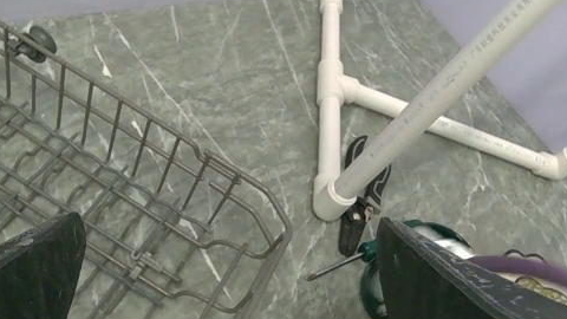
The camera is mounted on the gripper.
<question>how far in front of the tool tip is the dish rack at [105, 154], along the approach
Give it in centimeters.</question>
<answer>Looks like 24.8 centimeters.</answer>
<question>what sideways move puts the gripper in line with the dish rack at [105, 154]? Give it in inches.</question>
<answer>For the dish rack at [105, 154]: 5.4 inches to the left.</answer>
